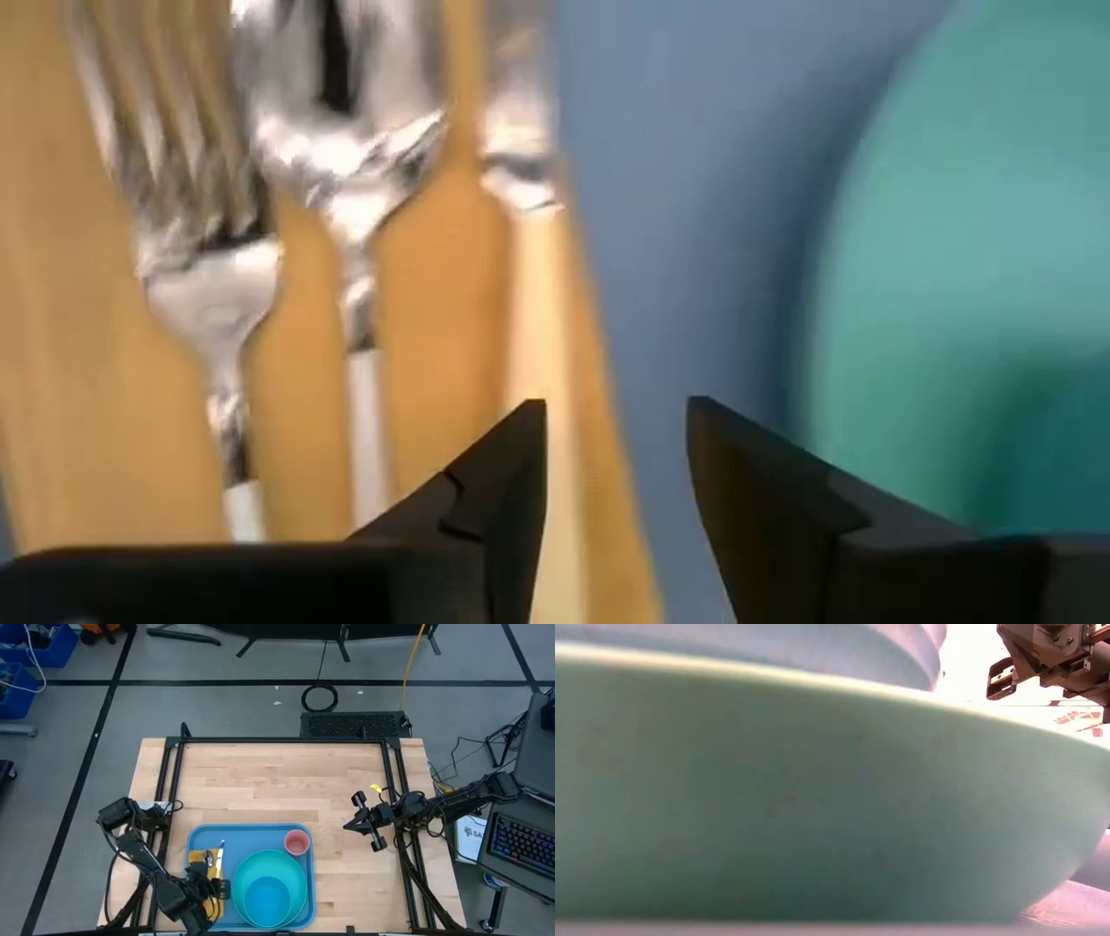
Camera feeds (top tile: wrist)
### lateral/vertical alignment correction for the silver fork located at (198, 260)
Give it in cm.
9.5 to the left / 2.3 up

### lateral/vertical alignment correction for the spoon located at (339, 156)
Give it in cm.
6.3 to the left / 4.6 up

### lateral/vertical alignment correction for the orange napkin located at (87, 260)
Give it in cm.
11.7 to the left / 2.4 up

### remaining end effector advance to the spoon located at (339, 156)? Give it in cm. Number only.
4.3

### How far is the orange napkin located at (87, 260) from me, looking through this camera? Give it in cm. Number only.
12.6

